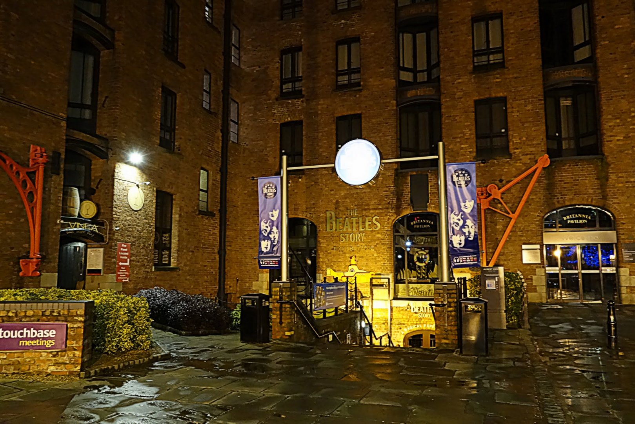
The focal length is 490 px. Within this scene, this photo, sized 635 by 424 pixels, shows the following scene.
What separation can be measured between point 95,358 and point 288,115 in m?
14.3

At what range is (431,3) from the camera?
19.3m

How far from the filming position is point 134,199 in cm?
1527

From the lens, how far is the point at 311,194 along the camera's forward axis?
20.0m

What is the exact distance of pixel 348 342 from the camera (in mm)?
15656

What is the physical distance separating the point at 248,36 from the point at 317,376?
58.4ft

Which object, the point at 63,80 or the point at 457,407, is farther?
the point at 63,80

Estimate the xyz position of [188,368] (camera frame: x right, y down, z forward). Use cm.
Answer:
(-220, 267, 838)

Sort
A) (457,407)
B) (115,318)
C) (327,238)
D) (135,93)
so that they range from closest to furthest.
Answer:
(457,407) → (115,318) → (135,93) → (327,238)

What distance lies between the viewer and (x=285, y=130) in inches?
831

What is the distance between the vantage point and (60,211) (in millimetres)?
13031

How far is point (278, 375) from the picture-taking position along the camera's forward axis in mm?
7855

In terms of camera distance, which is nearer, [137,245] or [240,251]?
[137,245]

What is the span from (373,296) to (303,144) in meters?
6.86

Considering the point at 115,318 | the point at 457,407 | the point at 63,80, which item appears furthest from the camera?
the point at 63,80

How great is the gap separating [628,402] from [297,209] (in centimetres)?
1487

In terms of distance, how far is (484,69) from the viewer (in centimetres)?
1833

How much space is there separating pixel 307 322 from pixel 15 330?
669cm

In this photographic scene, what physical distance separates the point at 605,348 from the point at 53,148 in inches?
552

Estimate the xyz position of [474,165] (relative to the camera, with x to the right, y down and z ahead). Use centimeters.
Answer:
(338, -101, 1054)

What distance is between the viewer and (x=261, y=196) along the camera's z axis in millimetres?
12516

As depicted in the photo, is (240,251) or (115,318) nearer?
(115,318)

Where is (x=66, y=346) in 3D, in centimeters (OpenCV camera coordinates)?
(-388, 207, 757)
